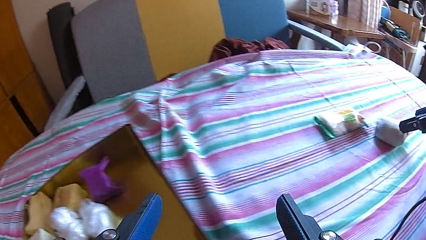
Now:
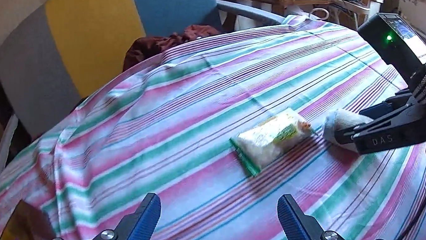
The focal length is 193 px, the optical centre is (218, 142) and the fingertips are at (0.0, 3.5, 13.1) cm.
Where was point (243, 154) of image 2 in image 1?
[324, 126]
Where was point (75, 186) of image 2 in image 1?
[184, 127]
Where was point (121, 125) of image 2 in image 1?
[228, 94]
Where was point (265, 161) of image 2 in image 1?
[338, 132]
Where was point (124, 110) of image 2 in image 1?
[230, 85]
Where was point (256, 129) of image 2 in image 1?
[332, 113]
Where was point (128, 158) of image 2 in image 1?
[237, 116]
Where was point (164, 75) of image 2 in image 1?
[262, 69]
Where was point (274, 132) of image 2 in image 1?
[343, 116]
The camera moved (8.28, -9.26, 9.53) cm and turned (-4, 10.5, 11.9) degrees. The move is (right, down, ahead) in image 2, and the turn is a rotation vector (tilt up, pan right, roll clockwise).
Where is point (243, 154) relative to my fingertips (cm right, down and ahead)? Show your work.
Match in image 1: (324, 126)
Lens distortion: too large to triangulate
Depth ≈ 21.9 cm
Right of the camera = (x − centre x) × depth / focal length = (243 − 218) × 21.9 / 193 = 2.8 cm
Down from the camera = (y − centre y) × depth / focal length = (154 − 142) × 21.9 / 193 = 1.4 cm
From the fingertips = (right, down, depth) − fingertips = (2.8, 1.4, 21.9) − (0.0, 3.5, 13.1) = (2.8, -2.1, 8.8) cm
Between the fingers? no
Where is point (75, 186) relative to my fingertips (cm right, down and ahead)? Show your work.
Match in image 1: (184, 127)
Lens distortion: too large to triangulate
Depth ≈ 21.6 cm
Right of the camera ≈ -20.5 cm
Down from the camera ≈ 6.3 cm
From the fingertips = (right, down, depth) − fingertips = (-20.5, 6.3, 21.6) − (0.0, 3.5, 13.1) = (-20.5, 2.8, 8.5) cm
Between the fingers? no
